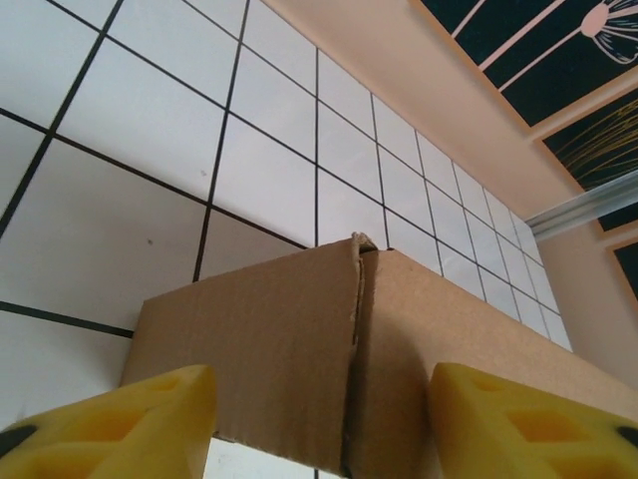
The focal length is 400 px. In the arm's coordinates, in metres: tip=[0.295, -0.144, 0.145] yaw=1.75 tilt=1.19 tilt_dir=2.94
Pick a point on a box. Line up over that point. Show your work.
Box: pixel (324, 339)
Going straight down, the gripper lands at: (323, 385)
Offset right in the image ≈ -0.005 m
Offset up in the image ≈ 0.009 m
Image right, in the arm's axes = (cos(yaw), sin(yaw)) = (cos(1.75), sin(1.75)) = (-0.178, 0.984)
Image up, in the arm's axes = (-sin(yaw), cos(yaw)) = (-0.984, -0.178)
Move = offset right × image right + offset up × image up = -0.005 × (-0.178, 0.984) + 0.009 × (-0.984, -0.178) = (-0.008, -0.007) m
New position = tip + move = (0.295, -0.144) + (-0.008, -0.007) = (0.287, -0.151) m
Length of the move = √((-0.008)² + (-0.007)²) = 0.011 m
Already lined up (within 0.02 m)? 0.011 < 0.02, so yes
